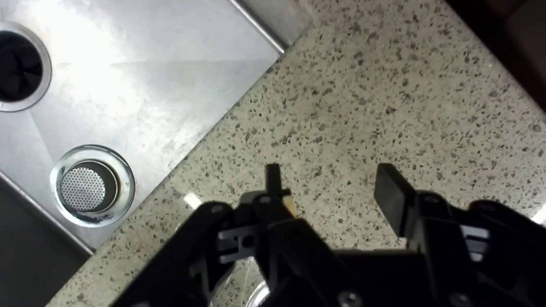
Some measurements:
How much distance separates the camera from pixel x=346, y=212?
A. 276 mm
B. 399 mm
A. 276 mm
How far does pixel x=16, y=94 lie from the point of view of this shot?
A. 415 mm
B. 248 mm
A. 415 mm
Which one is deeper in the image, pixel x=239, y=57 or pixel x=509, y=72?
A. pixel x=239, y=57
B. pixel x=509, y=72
A. pixel x=239, y=57
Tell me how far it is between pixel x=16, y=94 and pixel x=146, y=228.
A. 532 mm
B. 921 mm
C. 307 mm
C. 307 mm
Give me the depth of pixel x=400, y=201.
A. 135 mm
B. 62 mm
A. 135 mm
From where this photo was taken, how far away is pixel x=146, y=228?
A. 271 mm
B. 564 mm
A. 271 mm
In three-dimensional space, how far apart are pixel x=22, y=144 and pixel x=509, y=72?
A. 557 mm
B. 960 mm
A. 557 mm
